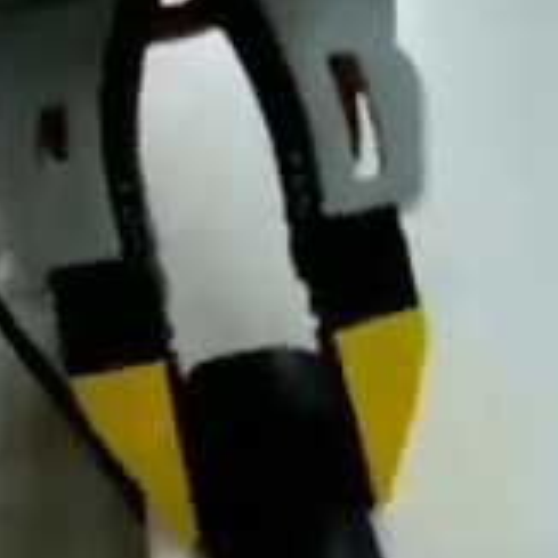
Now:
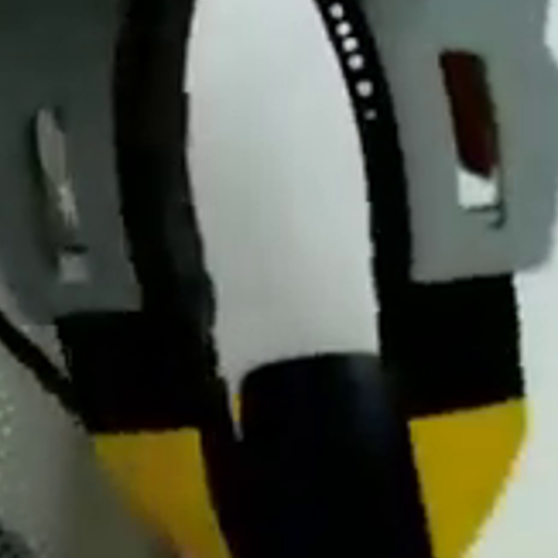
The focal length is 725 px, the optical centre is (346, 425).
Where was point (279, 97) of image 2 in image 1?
[203, 161]
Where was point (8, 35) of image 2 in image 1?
[23, 40]
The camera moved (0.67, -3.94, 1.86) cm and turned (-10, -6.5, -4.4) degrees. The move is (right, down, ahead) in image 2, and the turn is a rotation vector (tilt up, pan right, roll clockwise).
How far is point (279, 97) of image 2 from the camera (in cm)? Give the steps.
In image 1: (203, 161)
Lens distortion: too large to triangulate
Depth ~ 23.4 cm
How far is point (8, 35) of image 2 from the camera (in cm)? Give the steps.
In image 1: (23, 40)
Lens distortion: too large to triangulate
Depth ~ 8.5 cm
